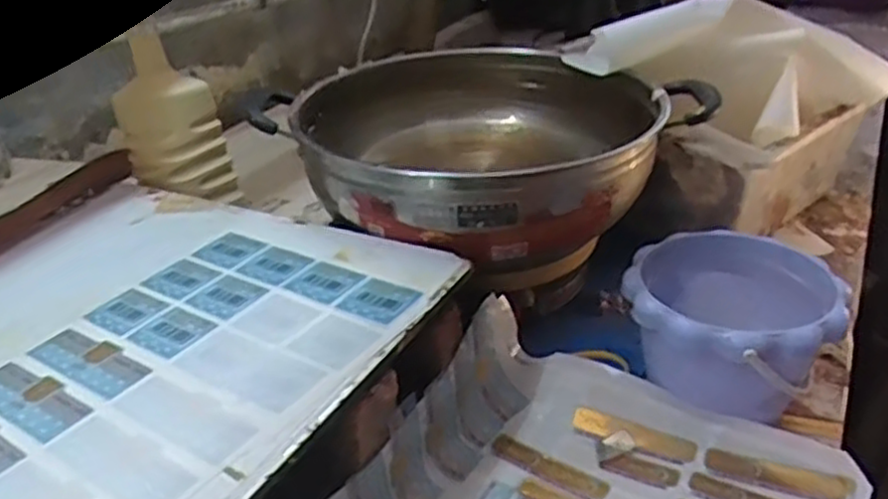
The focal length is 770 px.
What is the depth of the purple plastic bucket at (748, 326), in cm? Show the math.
Endpoints: (620, 291), (849, 291)
Actual size ~ 18.3 cm
Size in pixels = 849 - 620 = 229 px
Distance from the camera = focal length * actual size / size in pixels = 770 * 18.3 / 229 = 61.5 cm
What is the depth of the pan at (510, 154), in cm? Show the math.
Endpoints: (244, 110), (644, 190)
Actual size ~ 37.4 cm
Size in pixels = sqrt((644 - 244)**2 + (190 - 110)**2) = 408 px
Distance from the camera = focal length * actual size / size in pixels = 770 * 37.4 / 408 = 70.6 cm
